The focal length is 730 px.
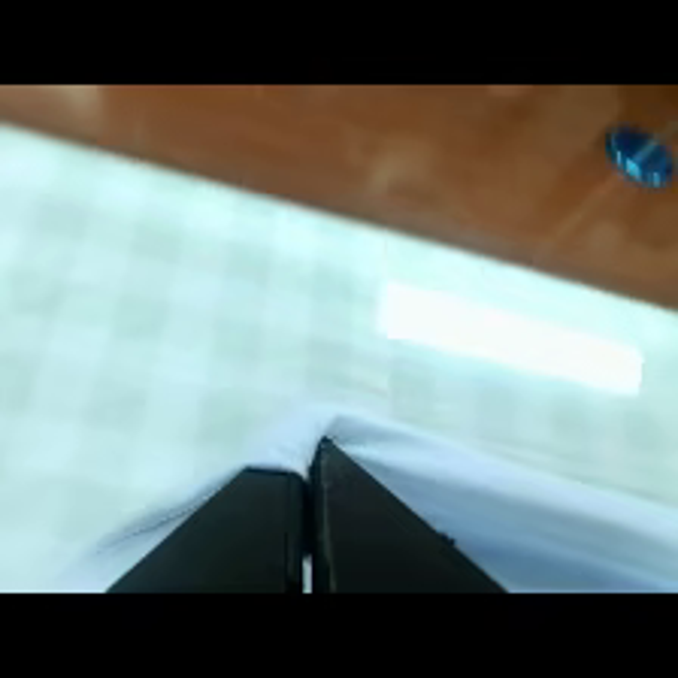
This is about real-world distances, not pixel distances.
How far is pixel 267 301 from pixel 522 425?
0.793 ft

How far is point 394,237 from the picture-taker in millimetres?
676

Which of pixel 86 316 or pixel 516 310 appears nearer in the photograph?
pixel 86 316

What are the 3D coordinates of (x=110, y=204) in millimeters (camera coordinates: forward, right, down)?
(594, -168, -120)

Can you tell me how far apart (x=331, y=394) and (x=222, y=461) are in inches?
4.19

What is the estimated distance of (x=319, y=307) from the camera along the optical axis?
61.3cm

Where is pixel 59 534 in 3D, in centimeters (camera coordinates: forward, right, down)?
(46.0, -16.3, 11.6)

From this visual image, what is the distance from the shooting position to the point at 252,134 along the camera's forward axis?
680 mm

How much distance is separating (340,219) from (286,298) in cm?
10.8

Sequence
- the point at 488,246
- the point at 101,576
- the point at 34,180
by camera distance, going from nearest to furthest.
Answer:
the point at 101,576, the point at 34,180, the point at 488,246

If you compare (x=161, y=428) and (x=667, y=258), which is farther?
(x=667, y=258)

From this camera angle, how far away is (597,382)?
674mm

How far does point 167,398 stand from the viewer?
1.739 ft

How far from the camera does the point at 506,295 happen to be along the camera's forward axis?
68.7cm

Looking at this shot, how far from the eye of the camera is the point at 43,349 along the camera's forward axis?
0.517 meters

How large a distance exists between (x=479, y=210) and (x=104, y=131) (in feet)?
1.191

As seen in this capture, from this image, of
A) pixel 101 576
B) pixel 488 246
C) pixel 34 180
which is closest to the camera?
pixel 101 576

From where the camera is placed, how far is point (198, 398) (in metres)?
0.539

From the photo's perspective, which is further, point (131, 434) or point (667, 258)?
point (667, 258)

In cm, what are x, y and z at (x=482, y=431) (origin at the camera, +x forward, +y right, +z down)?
(60.7, 13.9, 6.7)

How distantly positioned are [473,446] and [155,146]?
375 millimetres

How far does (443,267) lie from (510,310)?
7.4 centimetres

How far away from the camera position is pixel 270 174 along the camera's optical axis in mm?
667
